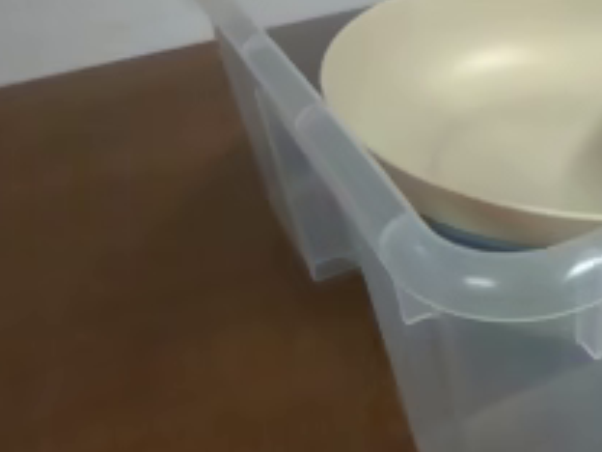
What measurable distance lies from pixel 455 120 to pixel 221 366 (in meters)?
0.14

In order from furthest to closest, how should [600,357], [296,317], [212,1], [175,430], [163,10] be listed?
[163,10], [296,317], [175,430], [212,1], [600,357]

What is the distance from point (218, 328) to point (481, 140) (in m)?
0.14

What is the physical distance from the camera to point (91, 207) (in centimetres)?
47.9

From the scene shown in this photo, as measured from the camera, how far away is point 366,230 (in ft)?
0.65

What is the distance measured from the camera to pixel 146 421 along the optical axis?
0.35 meters

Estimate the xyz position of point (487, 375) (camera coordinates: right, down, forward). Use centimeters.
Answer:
(4.0, 3.2, 20.5)

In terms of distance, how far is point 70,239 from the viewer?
0.46 meters

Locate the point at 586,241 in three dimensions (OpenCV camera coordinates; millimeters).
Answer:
(54, 3, 176)

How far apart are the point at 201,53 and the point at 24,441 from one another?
318 millimetres

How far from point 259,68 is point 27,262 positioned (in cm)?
22.6

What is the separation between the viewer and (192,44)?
620 mm

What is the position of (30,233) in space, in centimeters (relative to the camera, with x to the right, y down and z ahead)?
(-13.1, 0.2, 46.9)

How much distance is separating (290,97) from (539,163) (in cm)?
17.1

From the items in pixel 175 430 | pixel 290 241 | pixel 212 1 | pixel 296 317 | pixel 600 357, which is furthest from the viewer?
pixel 290 241

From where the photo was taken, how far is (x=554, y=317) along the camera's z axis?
0.17 metres

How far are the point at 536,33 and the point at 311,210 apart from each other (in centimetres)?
13.6

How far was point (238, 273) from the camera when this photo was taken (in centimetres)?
41.3

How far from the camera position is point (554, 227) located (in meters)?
0.27

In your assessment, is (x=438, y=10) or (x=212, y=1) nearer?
(x=212, y=1)

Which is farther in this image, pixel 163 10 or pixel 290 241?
pixel 163 10

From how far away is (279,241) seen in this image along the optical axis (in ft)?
1.40
